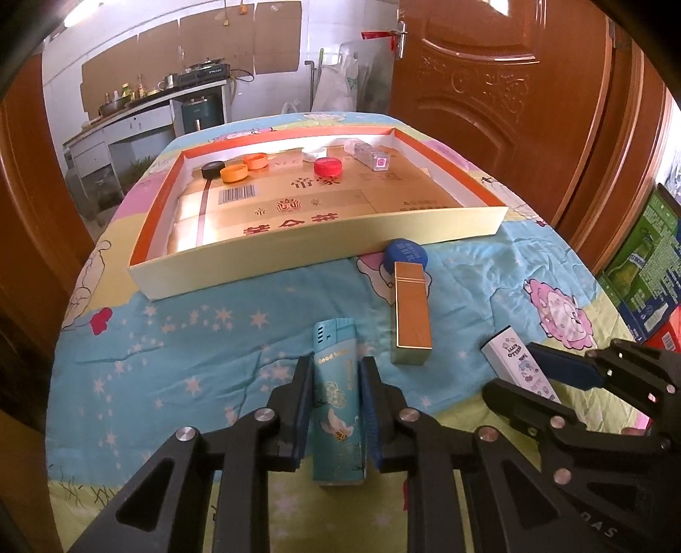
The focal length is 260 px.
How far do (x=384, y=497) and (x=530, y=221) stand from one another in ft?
1.07

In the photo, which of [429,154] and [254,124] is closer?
[429,154]

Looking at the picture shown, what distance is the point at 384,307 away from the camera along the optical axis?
15.3 centimetres

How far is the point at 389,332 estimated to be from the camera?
0.469 ft

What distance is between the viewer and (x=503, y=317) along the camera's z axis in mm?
152

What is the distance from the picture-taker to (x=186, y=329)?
13.5cm

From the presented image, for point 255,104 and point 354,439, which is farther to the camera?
point 255,104

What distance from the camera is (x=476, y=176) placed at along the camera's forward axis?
0.31m

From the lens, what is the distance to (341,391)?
11.2 centimetres

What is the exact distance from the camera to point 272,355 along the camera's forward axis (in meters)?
0.13

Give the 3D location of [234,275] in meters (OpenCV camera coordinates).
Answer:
(-0.065, -0.014, 0.156)

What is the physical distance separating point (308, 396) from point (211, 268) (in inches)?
3.87

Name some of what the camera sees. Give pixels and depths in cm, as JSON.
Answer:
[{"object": "white cartoon case", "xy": [522, 370], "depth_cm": 11.6}, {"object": "black cap", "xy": [212, 169], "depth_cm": 25.0}, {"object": "shallow tray", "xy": [298, 251], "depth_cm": 15.9}, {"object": "blue cap", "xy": [407, 255], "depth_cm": 16.4}, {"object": "cartoon-print cloth", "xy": [192, 340], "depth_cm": 13.1}, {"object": "teal lighter", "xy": [339, 409], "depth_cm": 10.7}]

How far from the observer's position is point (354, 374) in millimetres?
117

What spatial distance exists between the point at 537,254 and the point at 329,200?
0.21 m

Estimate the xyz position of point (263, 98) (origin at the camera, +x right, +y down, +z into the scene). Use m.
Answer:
(-0.551, -1.467, 1.453)

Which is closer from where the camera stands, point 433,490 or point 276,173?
point 433,490

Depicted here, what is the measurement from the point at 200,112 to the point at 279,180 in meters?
1.58
